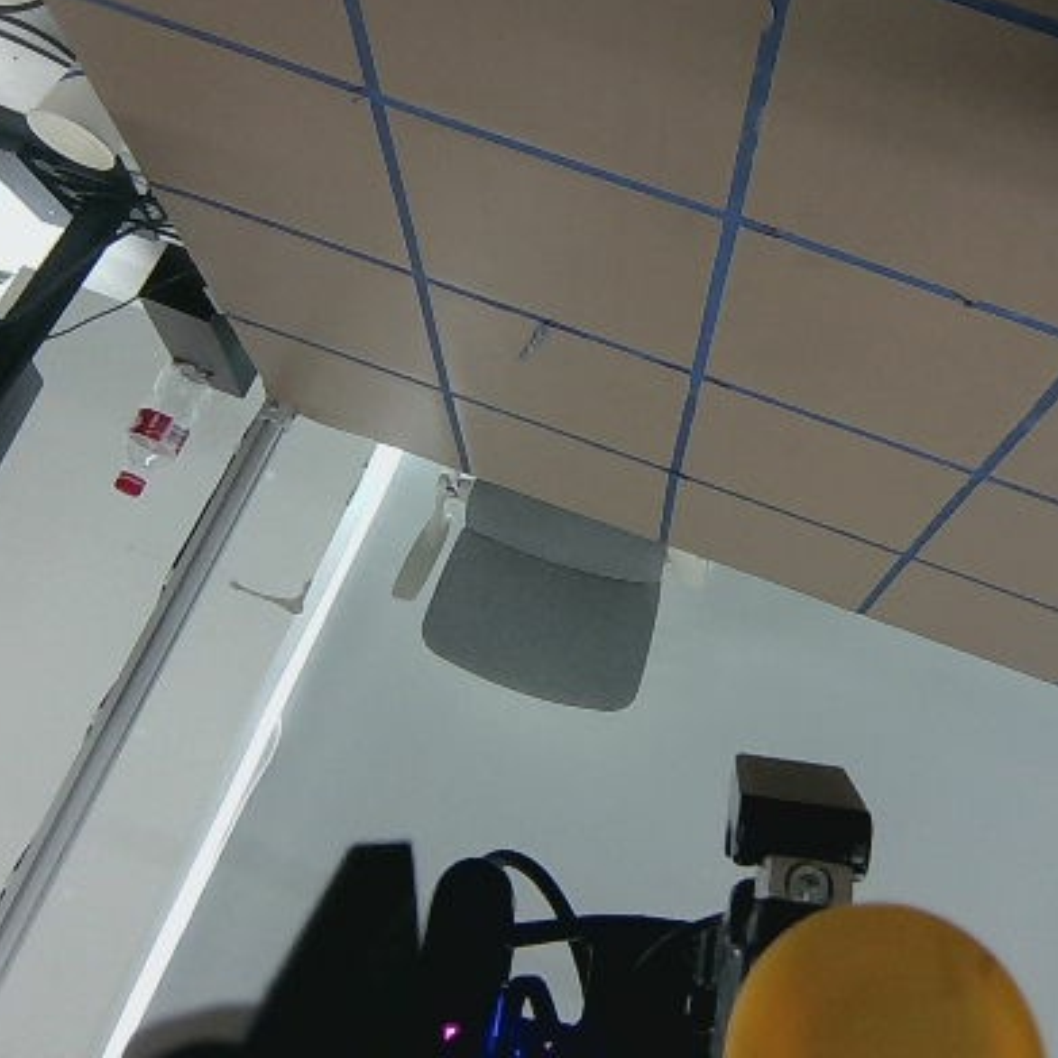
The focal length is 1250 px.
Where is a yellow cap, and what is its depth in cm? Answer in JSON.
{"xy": [864, 978], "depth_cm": 18.2}
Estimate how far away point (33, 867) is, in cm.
129.2
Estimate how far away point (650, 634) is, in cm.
191.3
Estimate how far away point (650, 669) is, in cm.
188.4
